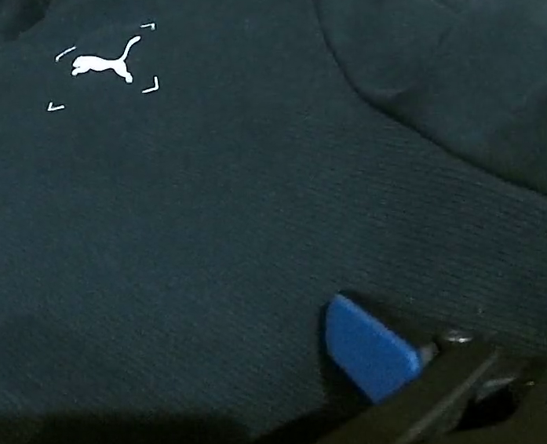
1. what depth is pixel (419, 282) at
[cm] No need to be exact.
13
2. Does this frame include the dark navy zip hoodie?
Yes
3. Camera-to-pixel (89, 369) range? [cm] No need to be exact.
13
